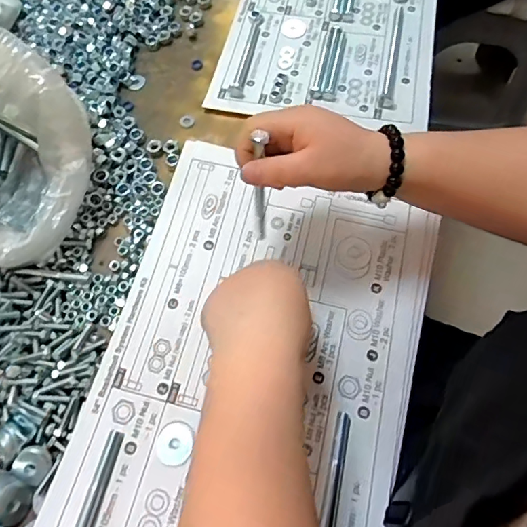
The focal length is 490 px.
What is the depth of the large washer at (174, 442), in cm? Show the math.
Edge pixels: (174, 422), (174, 467)
Actual size: about 3.4 cm
Size in the image = 467 - 422 = 45 px
Distance = focal length * actual size / size in the image = 490 * 3.4 / 45 = 37.0 cm
